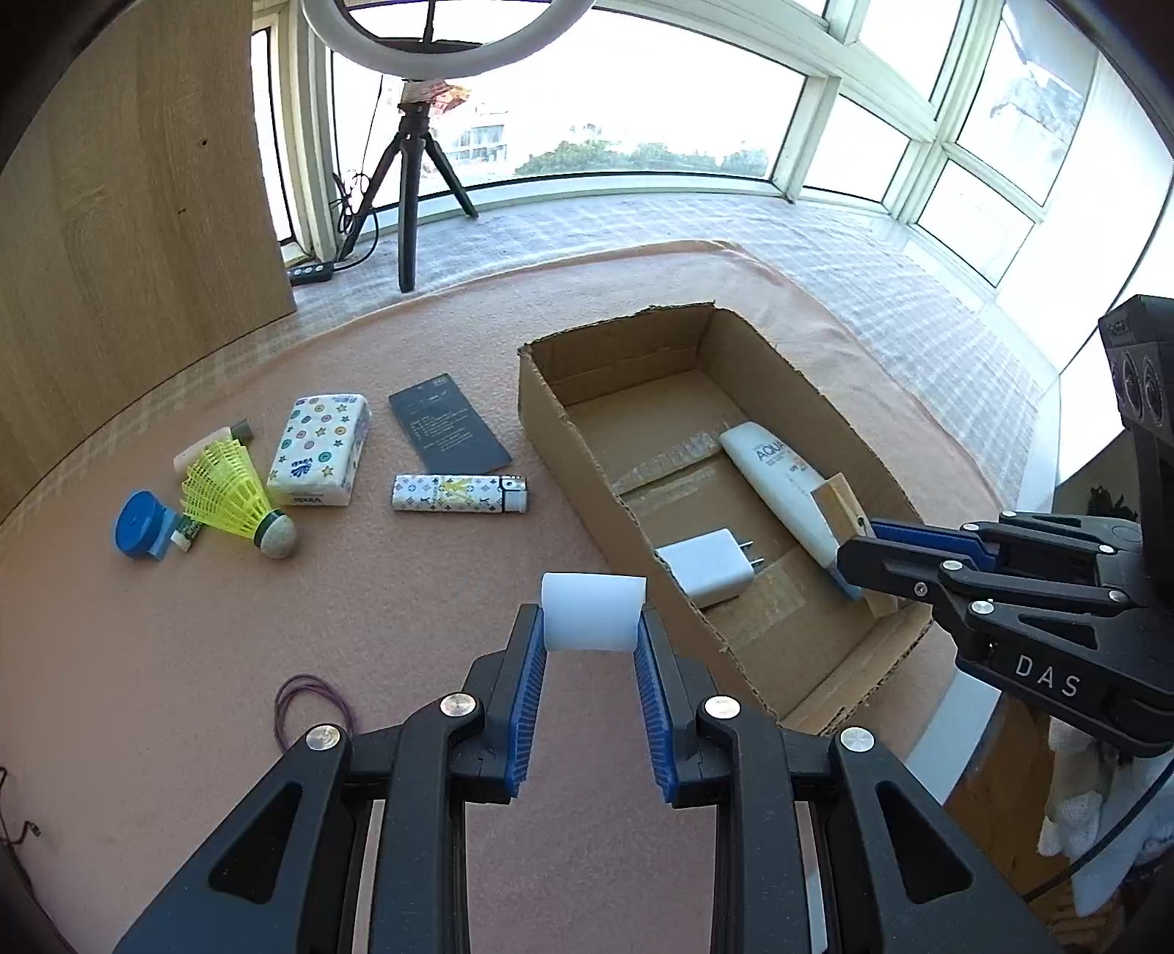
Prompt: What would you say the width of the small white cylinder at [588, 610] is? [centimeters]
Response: ~2.6 centimeters

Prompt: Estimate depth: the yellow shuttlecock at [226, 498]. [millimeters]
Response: ~198 millimeters

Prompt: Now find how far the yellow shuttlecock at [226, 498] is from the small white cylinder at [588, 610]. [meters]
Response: ~0.225 meters

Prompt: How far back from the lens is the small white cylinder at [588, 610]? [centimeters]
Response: ~11.9 centimeters

